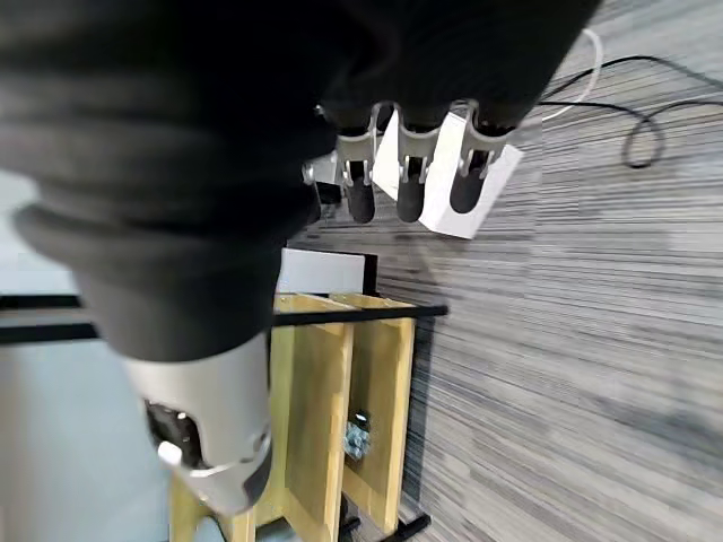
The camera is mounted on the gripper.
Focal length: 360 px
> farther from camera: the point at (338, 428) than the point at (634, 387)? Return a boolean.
true
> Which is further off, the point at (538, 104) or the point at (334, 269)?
the point at (334, 269)
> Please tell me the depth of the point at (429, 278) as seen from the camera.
80.2 cm from the camera.
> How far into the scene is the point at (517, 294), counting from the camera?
I'd estimate 64.8 cm.
